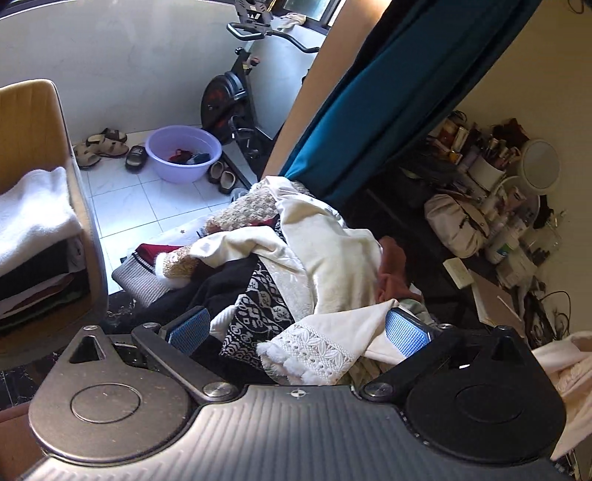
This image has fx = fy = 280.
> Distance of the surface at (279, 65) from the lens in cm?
142.5cm.
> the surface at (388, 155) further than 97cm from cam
No.
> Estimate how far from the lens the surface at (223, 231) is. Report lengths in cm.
60.4cm.
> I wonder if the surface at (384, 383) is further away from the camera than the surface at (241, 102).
No.
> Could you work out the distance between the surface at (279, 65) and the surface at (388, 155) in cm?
120.0cm.
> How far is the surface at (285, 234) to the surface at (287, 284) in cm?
10.8cm.
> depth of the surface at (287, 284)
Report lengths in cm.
46.0cm.
